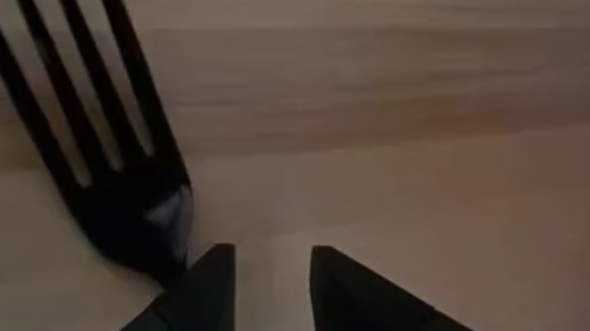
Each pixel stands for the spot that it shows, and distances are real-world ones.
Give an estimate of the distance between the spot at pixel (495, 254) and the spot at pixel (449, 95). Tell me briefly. Around 4.9 centimeters.
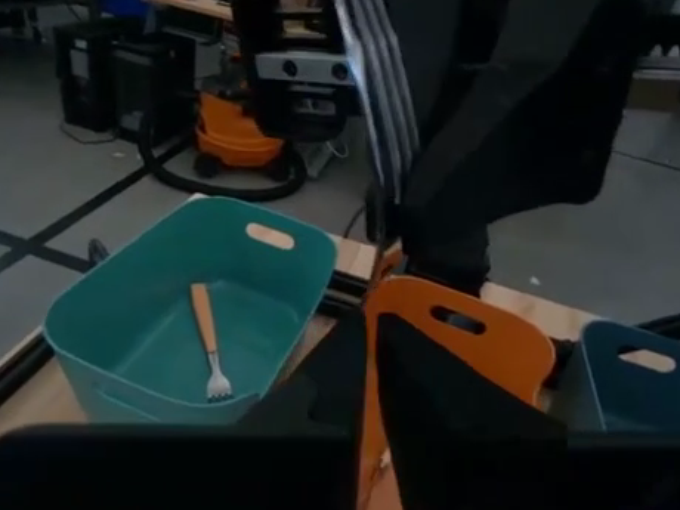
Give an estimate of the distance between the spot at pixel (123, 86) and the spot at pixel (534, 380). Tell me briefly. Around 273.8 centimeters.
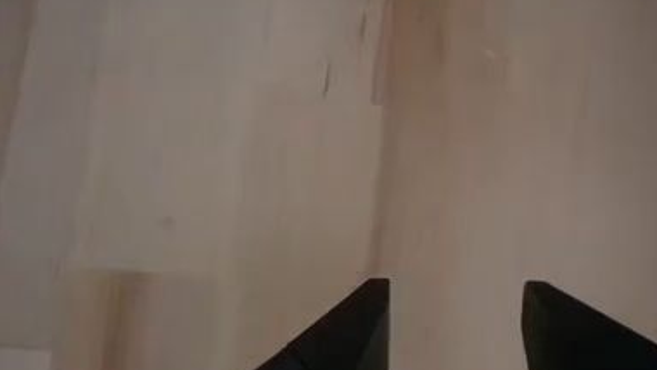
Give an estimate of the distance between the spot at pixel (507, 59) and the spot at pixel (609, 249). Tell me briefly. Around 8.3 centimeters.
